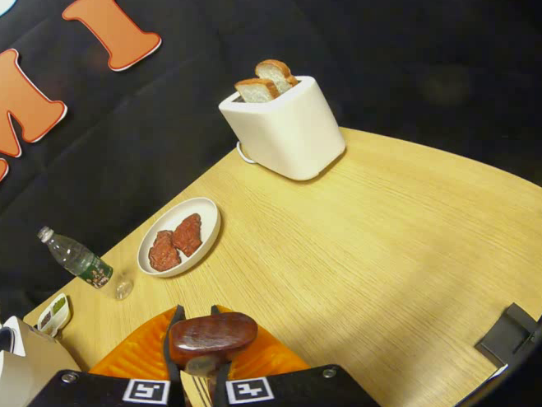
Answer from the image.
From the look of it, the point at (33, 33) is 0.309 meters from the camera.
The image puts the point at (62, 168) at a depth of 0.513 meters.
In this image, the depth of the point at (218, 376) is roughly 0.069 meters.
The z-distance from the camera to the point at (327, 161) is 0.414 meters.
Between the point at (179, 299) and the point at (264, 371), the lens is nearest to the point at (264, 371).
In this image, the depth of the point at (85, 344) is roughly 0.352 meters.
